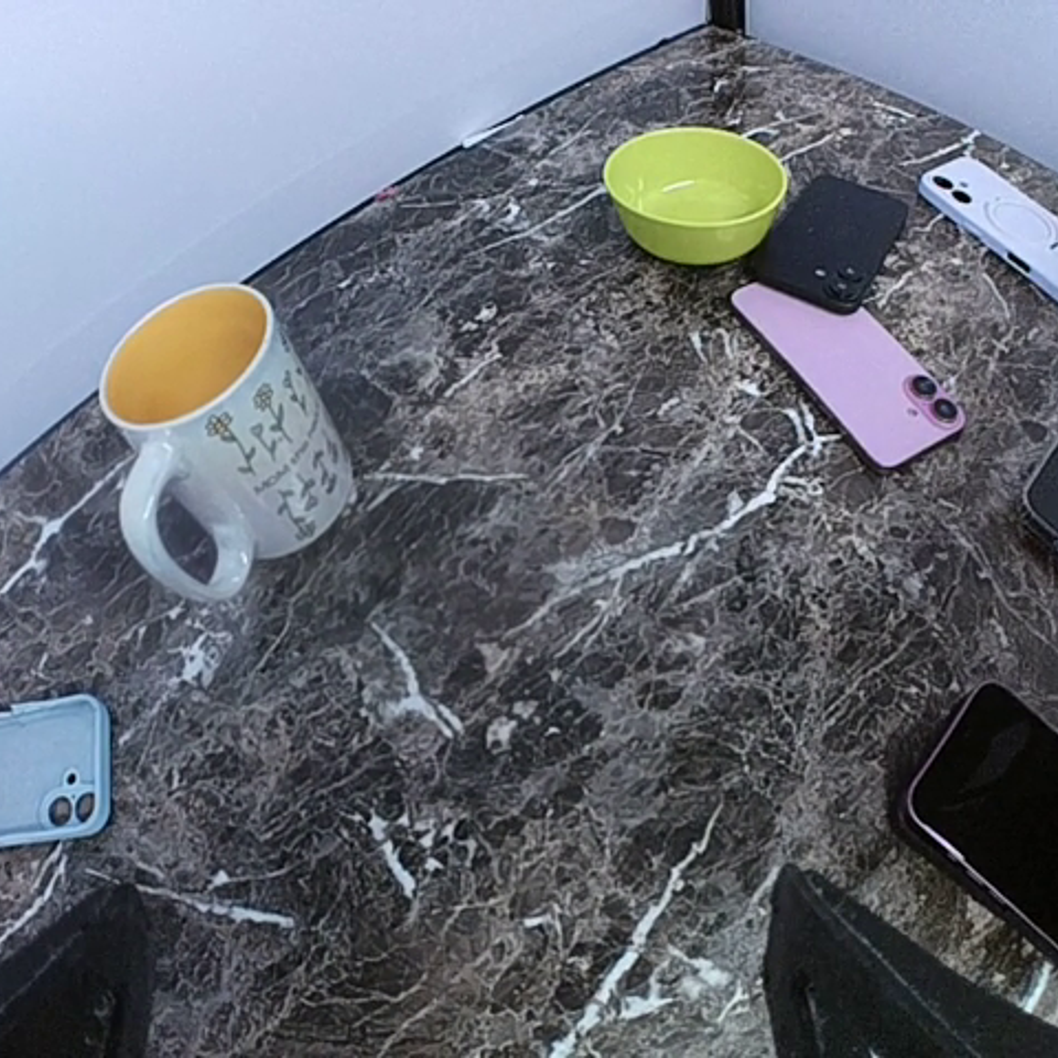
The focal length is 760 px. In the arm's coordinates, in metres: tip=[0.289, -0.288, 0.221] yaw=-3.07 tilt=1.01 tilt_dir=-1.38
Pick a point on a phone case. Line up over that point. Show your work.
Phone case: at (869, 384)
Spot straight below the gripper: (560, 953)
Error right in the image ≈ 0.191 m
Error up in the image ≈ 0.251 m
Image right, in the arm's axes = (cos(yaw), sin(yaw)) = (cos(-3.07), sin(-3.07)) = (-0.997, -0.072)
Image up, in the arm's axes = (-sin(yaw), cos(yaw)) = (0.072, -0.997)
Move = error right * image right + error up * image up = 0.191 * (-0.997, -0.072) + 0.251 * (0.072, -0.997) = (-0.172, -0.264) m
New position = tip + move = (0.289, -0.288) + (-0.172, -0.264) = (0.117, -0.552) m
Length of the move = sqrt((-0.172)^2 + (-0.264)^2) = 0.315 m
Lined up already (within 0.02 m)? 0.315 >= 0.02, so no
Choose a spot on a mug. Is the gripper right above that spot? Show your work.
Mug: at (179, 386)
Spot straight below the gripper: (560, 953)
Error right in the image ≈ -0.159 m
Error up in the image ≈ 0.249 m
Image right, in the arm's axes = (cos(yaw), sin(yaw)) = (cos(-3.07), sin(-3.07)) = (-0.997, -0.072)
Image up, in the arm's axes = (-sin(yaw), cos(yaw)) = (0.072, -0.997)
Move = error right * image right + error up * image up = -0.159 * (-0.997, -0.072) + 0.249 * (0.072, -0.997) = (0.176, -0.237) m
New position = tip + move = (0.289, -0.288) + (0.176, -0.237) = (0.465, -0.525) m
Length of the move = sqrt(0.176^2 + (-0.237)^2) = 0.295 m
Lined up (within 0.02 m)? 0.295 >= 0.02, so no
